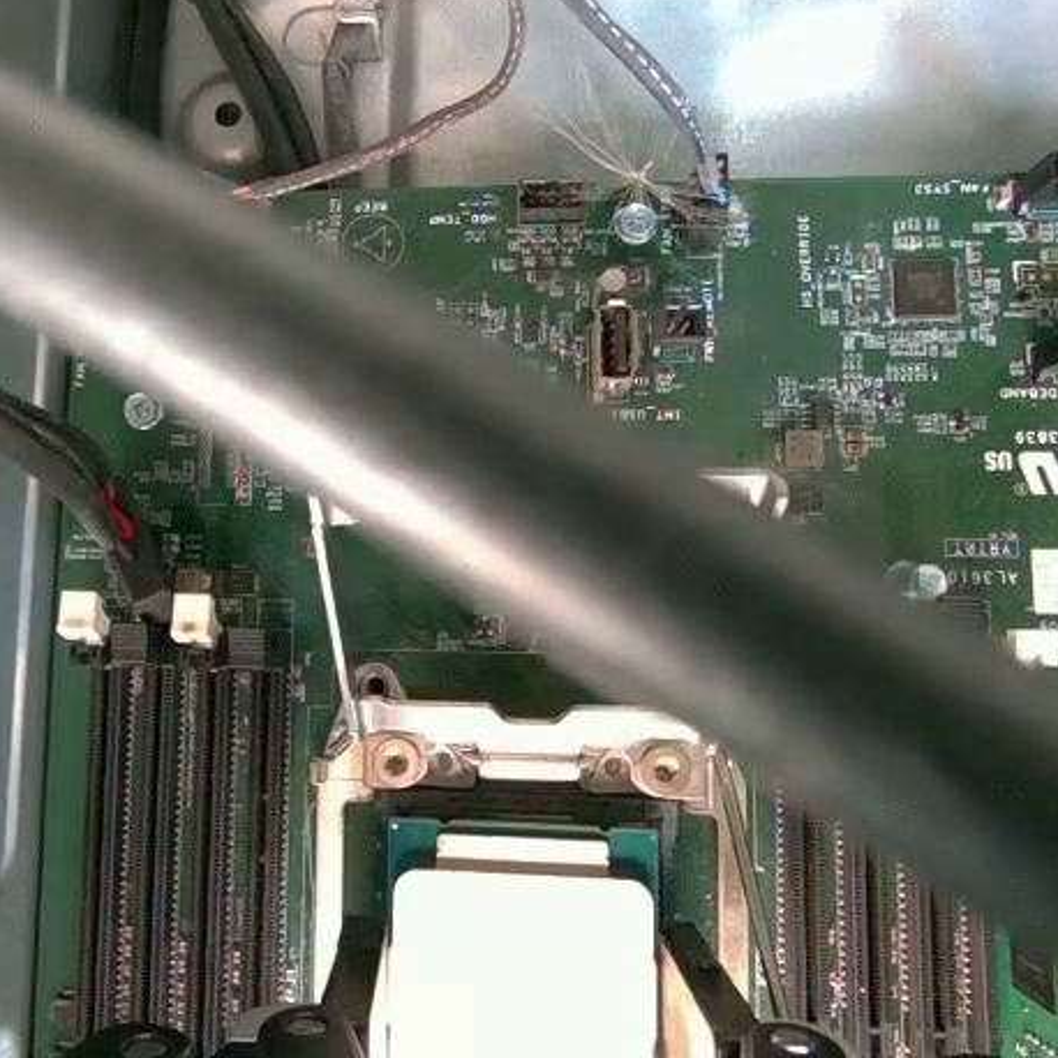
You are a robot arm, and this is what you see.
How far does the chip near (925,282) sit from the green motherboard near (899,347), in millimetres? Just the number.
13
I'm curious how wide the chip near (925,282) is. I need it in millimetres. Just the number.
11
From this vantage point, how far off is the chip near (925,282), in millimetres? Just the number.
164
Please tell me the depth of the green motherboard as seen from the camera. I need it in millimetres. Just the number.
164
